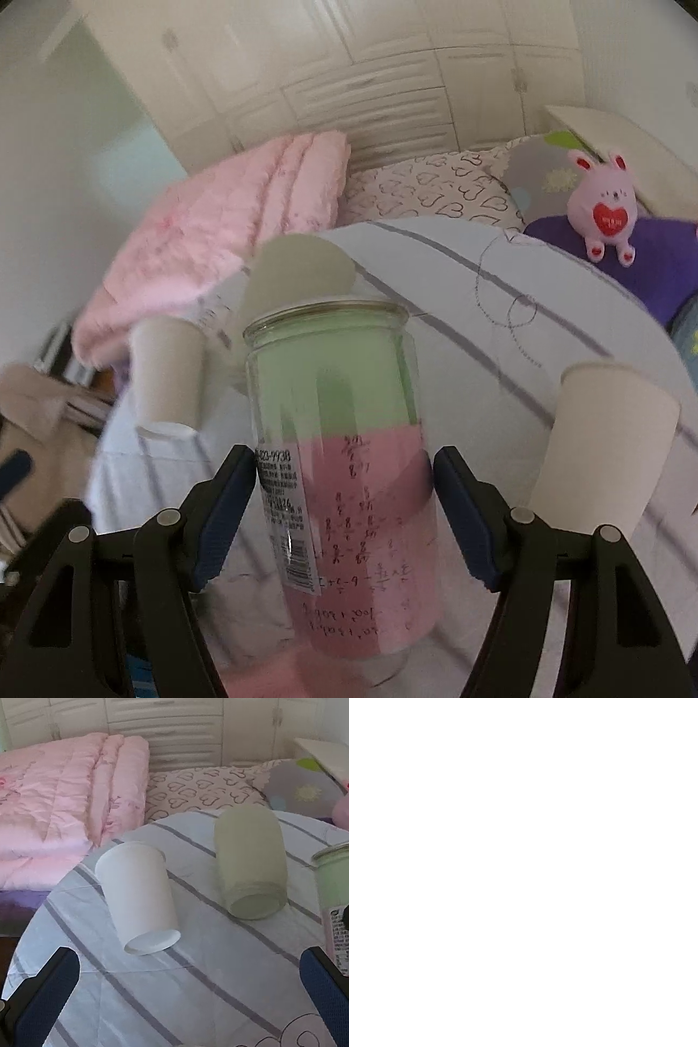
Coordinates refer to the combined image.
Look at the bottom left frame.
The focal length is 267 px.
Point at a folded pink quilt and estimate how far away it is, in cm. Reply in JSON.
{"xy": [38, 813], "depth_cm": 71.6}
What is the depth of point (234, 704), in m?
1.524
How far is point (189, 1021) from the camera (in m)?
0.194
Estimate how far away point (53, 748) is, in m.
1.089
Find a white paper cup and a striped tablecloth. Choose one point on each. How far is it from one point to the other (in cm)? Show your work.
White paper cup: at (142, 899), depth ≈ 21.5 cm
Striped tablecloth: at (216, 998), depth ≈ 20.7 cm
Offset across the image ≈ 10.4 cm
Depth offset = 21.5 - 20.7 = 0.8 cm
Total distance = sqrt(offset across the image^2 + depth offset^2) = sqrt(10.4^2 + 0.8^2) = 10.4 cm
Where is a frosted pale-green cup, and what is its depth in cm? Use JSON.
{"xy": [252, 865], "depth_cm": 23.4}
